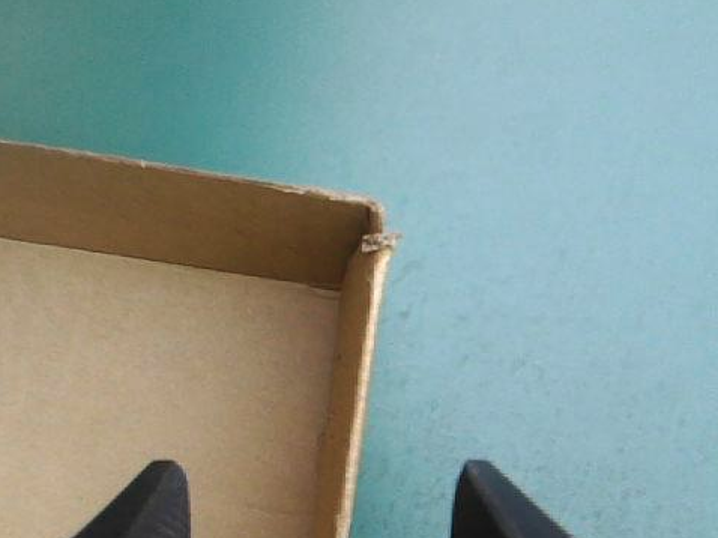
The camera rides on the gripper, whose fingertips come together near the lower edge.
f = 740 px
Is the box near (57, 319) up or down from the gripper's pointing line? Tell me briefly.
Go down.
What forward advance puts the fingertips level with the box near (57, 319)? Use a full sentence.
In the gripper's forward direction, the gap from the tips to the box near (57, 319) measures 18.8 cm.
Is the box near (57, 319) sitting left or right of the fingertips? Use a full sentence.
To reach the box near (57, 319), the hand has to go left.
